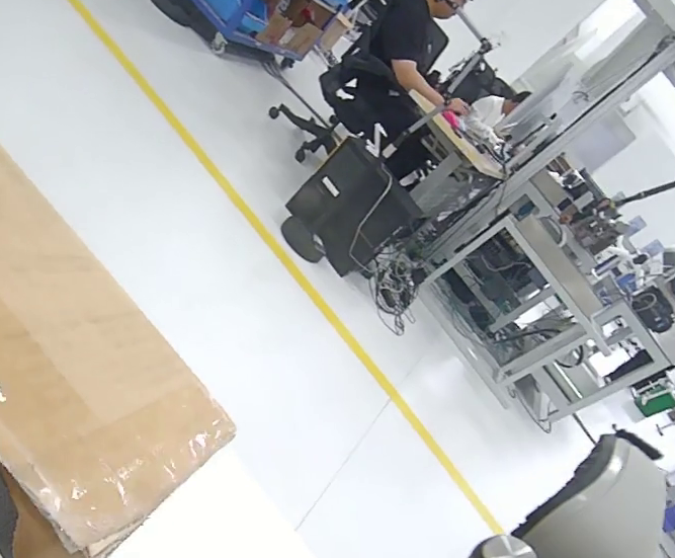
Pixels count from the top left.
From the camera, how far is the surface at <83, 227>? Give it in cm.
140 centimetres.
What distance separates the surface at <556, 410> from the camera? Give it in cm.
355 centimetres.
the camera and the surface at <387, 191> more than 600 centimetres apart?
Nope.
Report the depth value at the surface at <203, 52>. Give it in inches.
124 inches.
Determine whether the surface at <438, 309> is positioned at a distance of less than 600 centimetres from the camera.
Yep.
